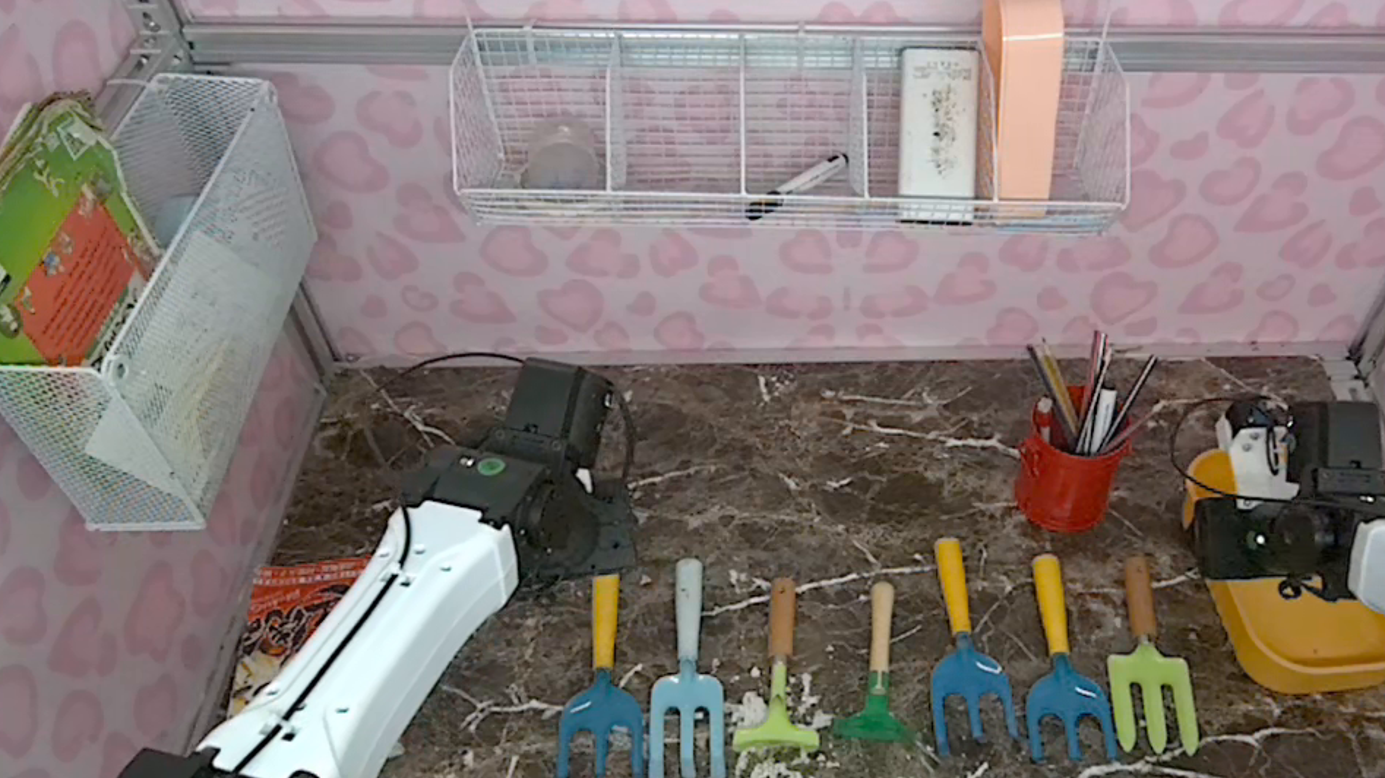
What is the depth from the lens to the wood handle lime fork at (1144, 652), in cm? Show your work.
Edges: (1128, 558), (1160, 747)
True size ≈ 17.6 cm
Size in pixels = √((1160 − 1128)² + (747 − 558)²) = 192 px
Focal length ≈ 1090 px
Distance = focal length × true size ÷ size in pixels = 1090 × 17.6 ÷ 192 = 99.9 cm
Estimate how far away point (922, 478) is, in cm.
112.8
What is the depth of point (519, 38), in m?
0.942
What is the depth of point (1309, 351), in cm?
125.9
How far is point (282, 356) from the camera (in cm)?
121.0
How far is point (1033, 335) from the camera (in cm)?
126.5
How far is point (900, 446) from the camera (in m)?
1.156
